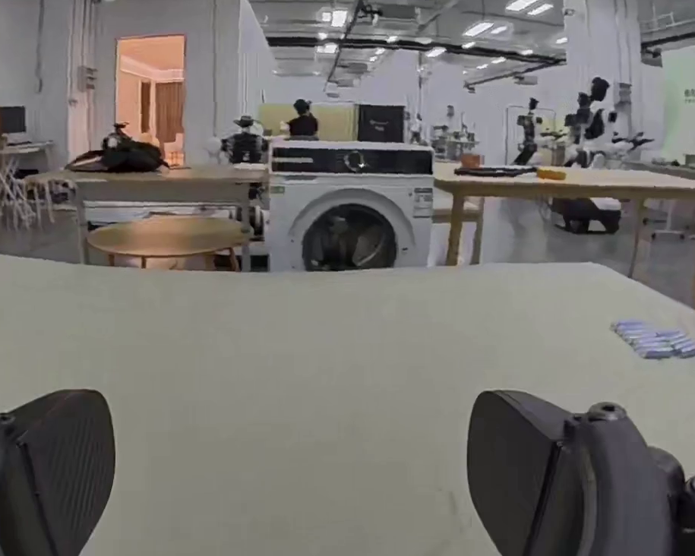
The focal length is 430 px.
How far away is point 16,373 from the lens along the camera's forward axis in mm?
470

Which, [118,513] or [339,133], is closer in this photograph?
[118,513]

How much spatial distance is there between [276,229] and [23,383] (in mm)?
1104

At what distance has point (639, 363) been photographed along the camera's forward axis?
594mm

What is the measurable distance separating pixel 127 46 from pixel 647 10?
29.233 ft

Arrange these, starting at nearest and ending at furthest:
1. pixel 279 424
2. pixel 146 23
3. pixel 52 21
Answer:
pixel 279 424 → pixel 52 21 → pixel 146 23

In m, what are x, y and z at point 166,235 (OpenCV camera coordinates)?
(-0.812, -0.178, 1.824)

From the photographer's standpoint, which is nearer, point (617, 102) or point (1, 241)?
point (1, 241)

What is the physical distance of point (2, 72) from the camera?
157.64 inches

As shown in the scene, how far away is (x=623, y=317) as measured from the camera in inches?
30.07

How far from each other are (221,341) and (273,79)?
8062 mm

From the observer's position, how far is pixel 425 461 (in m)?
0.43

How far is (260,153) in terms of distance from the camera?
2.78 meters

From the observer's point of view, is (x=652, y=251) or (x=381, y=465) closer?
(x=381, y=465)

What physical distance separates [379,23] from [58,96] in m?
6.04

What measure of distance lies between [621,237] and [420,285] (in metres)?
4.02

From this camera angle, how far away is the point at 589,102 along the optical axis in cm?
377.3

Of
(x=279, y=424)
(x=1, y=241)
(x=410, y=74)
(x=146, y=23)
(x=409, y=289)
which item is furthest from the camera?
(x=410, y=74)

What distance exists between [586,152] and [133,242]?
165.56 inches

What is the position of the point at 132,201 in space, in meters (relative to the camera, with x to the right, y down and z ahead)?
(-0.836, -0.280, 1.521)

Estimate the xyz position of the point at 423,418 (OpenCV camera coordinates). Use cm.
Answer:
(9.2, 16.8, 49.8)

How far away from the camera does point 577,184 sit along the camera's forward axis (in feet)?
5.11

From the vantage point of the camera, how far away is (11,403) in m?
0.41
